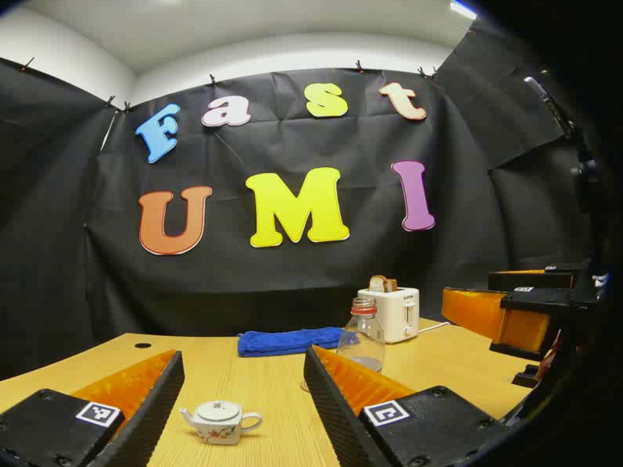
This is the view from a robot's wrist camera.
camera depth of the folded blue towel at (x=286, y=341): 61.0 cm
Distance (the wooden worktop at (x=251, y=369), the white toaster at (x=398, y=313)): 37.5 cm
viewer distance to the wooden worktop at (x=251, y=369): 45.9 cm
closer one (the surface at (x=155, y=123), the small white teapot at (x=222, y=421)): the small white teapot at (x=222, y=421)
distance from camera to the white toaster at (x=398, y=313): 56.1 cm
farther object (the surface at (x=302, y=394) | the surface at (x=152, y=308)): the surface at (x=152, y=308)
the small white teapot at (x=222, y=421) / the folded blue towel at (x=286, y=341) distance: 44.4 cm
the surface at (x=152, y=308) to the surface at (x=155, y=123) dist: 96.0 cm
